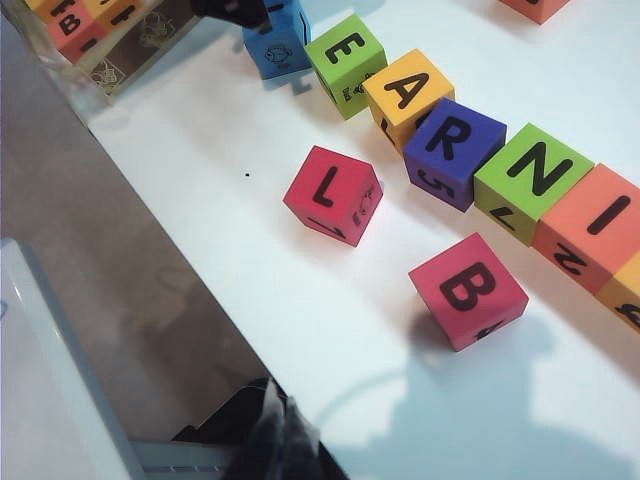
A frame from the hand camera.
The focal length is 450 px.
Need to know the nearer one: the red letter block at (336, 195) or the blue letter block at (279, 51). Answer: the red letter block
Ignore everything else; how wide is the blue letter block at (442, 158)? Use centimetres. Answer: ~5.1 centimeters
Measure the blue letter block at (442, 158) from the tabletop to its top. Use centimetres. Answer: ~5.1 centimeters
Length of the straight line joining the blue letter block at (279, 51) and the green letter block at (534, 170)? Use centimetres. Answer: ~25.3 centimeters
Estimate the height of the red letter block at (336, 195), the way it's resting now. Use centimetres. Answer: ~5.1 centimeters
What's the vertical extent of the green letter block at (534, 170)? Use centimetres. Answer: ~5.1 centimeters
